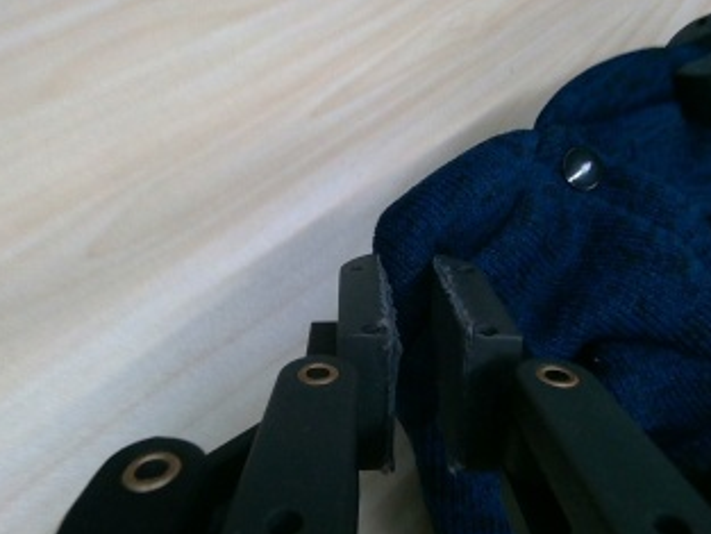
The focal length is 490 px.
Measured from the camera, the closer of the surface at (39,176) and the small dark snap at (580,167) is the small dark snap at (580,167).
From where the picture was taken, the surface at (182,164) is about 18.5 centimetres away.
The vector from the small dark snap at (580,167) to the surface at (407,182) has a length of 8.5 centimetres.
